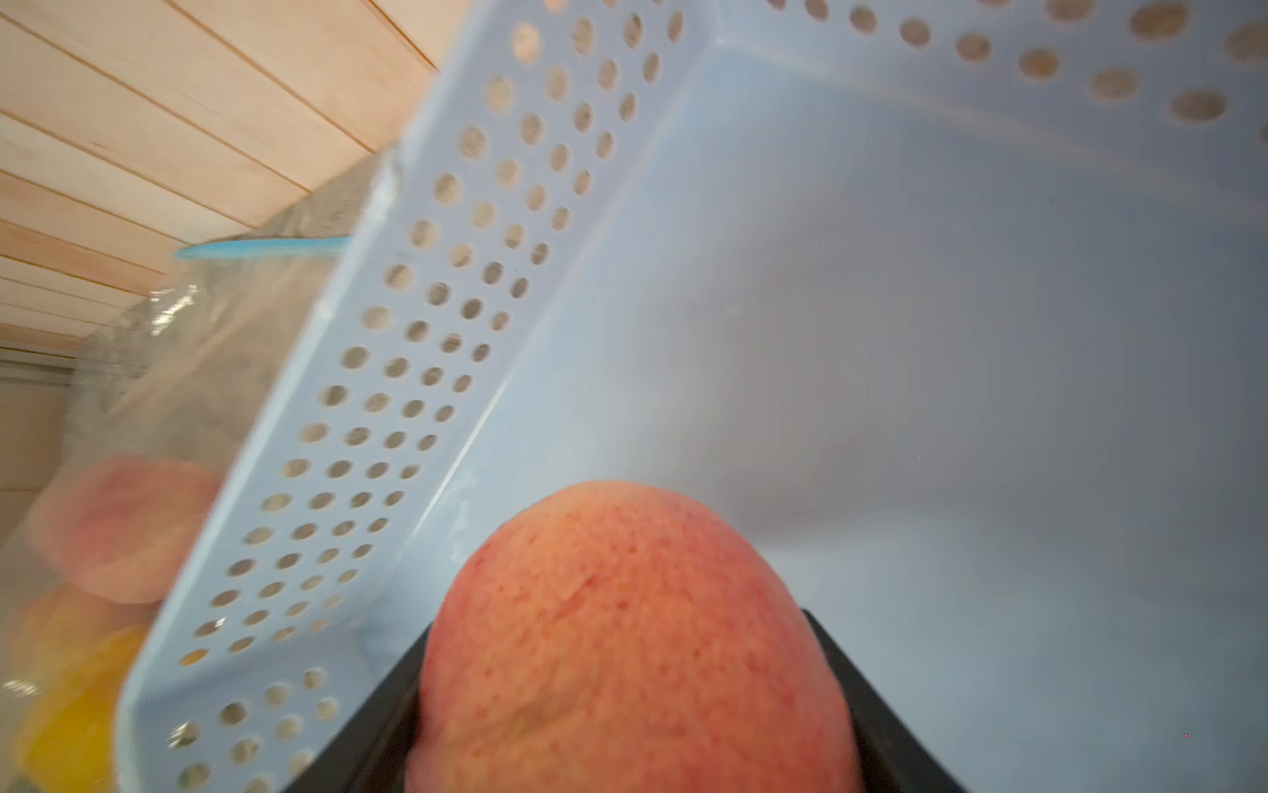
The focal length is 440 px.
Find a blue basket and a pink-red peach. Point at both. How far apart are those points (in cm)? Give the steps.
Blue basket: at (905, 320), depth ~ 12.5 cm
Pink-red peach: at (627, 665), depth ~ 6.1 cm
Offset in the image plane ~ 9.7 cm
Depth offset = 12.5 - 6.1 = 6.4 cm
Straight-line distance = sqrt(offset in the image plane**2 + depth offset**2) = sqrt(9.7**2 + 6.4**2) = 11.6 cm
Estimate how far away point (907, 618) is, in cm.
11.9
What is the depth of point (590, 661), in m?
0.062
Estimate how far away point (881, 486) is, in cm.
12.4
